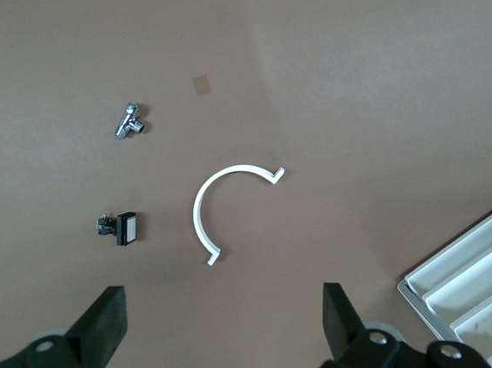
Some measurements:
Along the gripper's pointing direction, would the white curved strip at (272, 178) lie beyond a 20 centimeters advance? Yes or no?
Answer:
Yes
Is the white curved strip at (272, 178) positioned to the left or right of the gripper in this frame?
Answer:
Right
